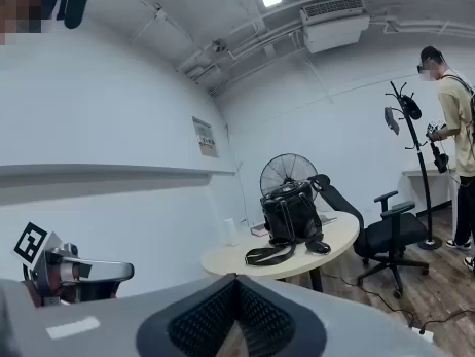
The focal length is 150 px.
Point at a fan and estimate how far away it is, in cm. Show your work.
Location: (283, 169)
Endpoints: (260, 180), (309, 161)
Span in the image = √((309 − 260)² + (180 − 161)²) = 53 px
Real span ≈ 69.2 cm
Distance from the camera = focal length × real span / span in the image = 150 × 69.2 / 53 = 195.8 cm
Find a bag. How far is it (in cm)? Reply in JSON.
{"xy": [290, 211], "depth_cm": 64.2}
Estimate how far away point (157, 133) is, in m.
1.284
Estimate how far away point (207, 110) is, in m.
2.231
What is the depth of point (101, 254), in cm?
76.7
